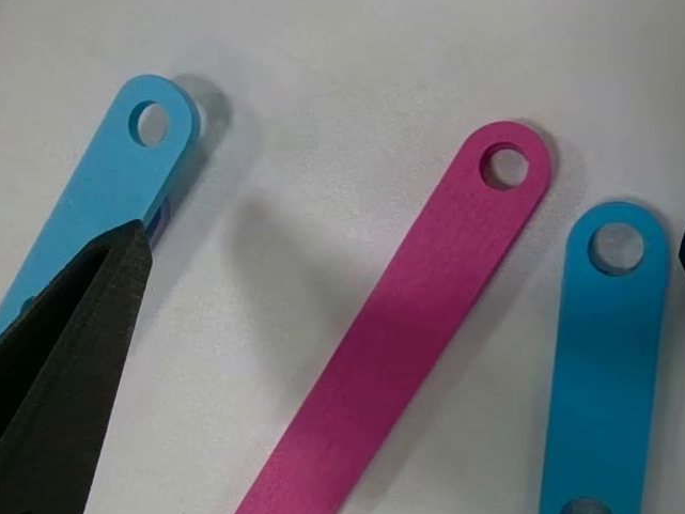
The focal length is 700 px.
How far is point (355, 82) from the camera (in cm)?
14.5
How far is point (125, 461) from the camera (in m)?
0.160
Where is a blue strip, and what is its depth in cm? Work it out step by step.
Location: (610, 302)
Endpoints: (550, 416), (649, 427)
Apparent span = √((649 - 550)² + (427 - 416)²) = 100 px
Actual span ≈ 1.7 cm
Depth = focal length · actual span / apparent span = 700 · 1.7 / 100 = 11.9 cm
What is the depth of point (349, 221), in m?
0.145
